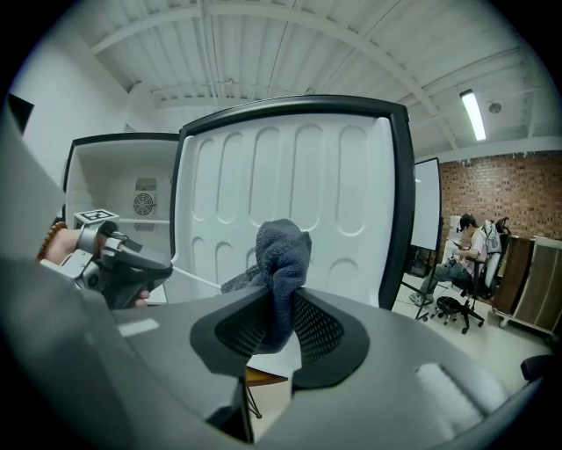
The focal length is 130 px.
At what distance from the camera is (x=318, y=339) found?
0.220ft

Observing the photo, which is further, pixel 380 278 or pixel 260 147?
pixel 260 147

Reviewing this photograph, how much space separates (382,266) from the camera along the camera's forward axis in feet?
0.481

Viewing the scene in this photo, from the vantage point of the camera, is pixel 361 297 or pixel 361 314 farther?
pixel 361 297

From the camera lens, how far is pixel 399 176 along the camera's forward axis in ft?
0.430

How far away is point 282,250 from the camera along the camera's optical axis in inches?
3.99

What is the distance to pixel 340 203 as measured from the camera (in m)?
0.172

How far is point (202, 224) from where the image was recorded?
215mm

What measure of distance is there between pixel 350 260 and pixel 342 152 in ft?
0.503

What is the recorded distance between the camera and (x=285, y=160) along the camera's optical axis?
183 mm

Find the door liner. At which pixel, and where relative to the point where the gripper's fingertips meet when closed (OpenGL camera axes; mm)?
(299, 175), offset (28, 119, -74)

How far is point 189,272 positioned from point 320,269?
0.245 metres

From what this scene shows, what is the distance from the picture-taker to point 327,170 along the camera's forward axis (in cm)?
17.2

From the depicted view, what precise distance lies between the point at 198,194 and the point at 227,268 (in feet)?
0.468

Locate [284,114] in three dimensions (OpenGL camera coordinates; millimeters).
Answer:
(1, 166, -172)

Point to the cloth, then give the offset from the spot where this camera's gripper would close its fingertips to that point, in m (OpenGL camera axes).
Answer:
(284, 256), offset (0.007, 0.027, 0.006)

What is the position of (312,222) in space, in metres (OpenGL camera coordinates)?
(0.039, -0.001, -0.180)

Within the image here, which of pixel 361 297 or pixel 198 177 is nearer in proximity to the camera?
pixel 361 297

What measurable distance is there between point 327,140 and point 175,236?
306 millimetres
